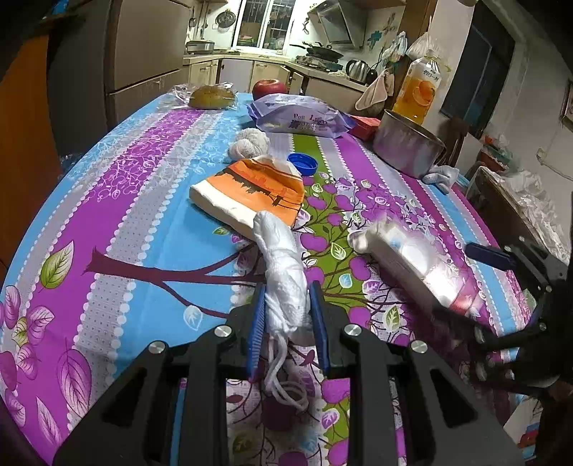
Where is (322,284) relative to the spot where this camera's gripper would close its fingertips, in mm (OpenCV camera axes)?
(26, 2, 34)

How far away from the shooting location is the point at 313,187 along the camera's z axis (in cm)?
24.9

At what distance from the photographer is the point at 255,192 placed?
0.20m

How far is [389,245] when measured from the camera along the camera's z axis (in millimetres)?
168

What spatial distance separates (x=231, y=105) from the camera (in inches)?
15.25

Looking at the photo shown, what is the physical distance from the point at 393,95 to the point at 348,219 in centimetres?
140.8

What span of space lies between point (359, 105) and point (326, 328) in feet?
5.18

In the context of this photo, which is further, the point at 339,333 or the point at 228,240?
the point at 228,240

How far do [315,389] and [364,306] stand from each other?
0.07m

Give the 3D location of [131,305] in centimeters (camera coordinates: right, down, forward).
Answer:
(-10.7, 4.7, 11.6)

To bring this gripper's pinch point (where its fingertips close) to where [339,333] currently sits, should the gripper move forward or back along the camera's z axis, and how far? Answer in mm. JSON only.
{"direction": "back", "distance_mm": 55}

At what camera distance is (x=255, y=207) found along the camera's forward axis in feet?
0.60

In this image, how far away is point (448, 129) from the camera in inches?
46.48

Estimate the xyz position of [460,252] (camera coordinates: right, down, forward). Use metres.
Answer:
(0.249, 0.023, 0.245)

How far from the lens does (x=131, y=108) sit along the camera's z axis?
0.49 metres

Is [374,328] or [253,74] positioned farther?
[253,74]

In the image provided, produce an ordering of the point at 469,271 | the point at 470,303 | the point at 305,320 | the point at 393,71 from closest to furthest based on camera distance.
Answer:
the point at 305,320 < the point at 470,303 < the point at 469,271 < the point at 393,71

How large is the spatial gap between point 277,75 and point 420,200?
2761mm

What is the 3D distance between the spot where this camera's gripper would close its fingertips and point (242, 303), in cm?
3.4

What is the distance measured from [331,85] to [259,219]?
1.55 m

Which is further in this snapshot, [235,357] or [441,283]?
[441,283]

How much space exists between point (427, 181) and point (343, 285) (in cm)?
33.6

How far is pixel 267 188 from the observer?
0.663ft

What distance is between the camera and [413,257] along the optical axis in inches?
6.34

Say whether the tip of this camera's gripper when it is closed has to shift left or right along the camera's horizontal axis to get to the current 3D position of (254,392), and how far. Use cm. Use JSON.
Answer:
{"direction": "left", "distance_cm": 2.0}

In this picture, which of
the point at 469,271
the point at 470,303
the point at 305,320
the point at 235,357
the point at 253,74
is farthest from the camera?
the point at 253,74

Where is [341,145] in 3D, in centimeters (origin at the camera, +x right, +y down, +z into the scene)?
(9.4, -16.3, 36.4)
